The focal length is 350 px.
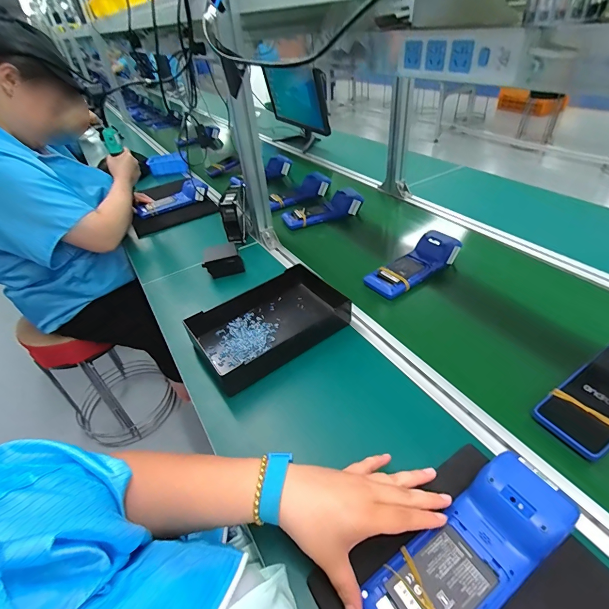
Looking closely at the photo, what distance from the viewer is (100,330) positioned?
1.014 m

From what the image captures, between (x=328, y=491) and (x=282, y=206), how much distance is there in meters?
0.851

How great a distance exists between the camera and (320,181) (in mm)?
1078

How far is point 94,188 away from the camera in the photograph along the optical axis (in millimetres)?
948

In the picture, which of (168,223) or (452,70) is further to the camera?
(168,223)

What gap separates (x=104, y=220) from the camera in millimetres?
836

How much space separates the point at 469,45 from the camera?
43.4cm

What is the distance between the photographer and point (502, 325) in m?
1.288

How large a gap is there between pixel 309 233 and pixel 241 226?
7.00 inches

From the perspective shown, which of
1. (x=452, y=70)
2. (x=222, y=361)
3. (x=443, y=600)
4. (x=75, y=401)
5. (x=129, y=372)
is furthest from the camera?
(x=129, y=372)

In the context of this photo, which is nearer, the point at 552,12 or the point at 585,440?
the point at 552,12

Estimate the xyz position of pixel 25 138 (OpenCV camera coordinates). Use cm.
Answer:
(-82.8, -49.3, 103.7)

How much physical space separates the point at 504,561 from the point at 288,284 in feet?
1.701

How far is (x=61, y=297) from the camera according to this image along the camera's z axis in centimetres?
90.4

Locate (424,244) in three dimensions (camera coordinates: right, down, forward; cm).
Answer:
(26.1, -13.2, 76.3)

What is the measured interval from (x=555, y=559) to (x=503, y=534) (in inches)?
1.92

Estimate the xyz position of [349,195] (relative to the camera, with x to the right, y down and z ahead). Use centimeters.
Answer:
(12.4, -30.1, 96.6)

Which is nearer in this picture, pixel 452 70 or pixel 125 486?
pixel 125 486

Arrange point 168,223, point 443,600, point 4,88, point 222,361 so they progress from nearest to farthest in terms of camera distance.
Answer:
point 443,600, point 222,361, point 4,88, point 168,223

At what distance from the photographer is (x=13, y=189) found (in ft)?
2.363

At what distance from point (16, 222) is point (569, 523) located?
1.043 meters

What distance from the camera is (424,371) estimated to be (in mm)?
559

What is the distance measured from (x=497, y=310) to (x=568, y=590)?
3.619ft
